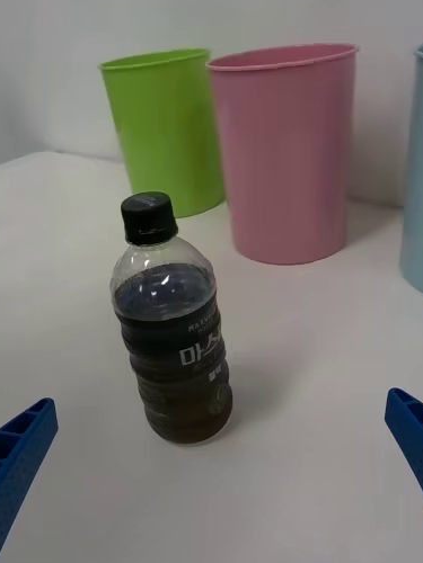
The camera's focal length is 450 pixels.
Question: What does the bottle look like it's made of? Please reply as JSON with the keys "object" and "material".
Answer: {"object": "bottle", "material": "clear plastic"}

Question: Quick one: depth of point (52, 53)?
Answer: The picture puts point (52, 53) at a depth of 934mm.

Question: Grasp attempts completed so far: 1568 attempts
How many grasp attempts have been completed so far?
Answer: So far, 1568 grasp attempts have been completed.

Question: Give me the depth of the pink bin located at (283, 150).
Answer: The distance between the lens and the pink bin located at (283, 150) is 450mm.

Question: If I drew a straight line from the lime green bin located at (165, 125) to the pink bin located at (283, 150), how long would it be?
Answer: Straight-line distance, the lime green bin located at (165, 125) to the pink bin located at (283, 150): 220mm.

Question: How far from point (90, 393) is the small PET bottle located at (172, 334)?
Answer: A string stretched from the small PET bottle located at (172, 334) to point (90, 393) would measure 156mm.

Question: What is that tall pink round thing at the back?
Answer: A pink bin

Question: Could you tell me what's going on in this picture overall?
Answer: A bottle of dark liquid with a black cap stands on a white surface. Behind it are a lime green bin, a pink bin and part of a light blue one, in front of a pale wall. Blue gripper fingers show at the lower left and right edges.

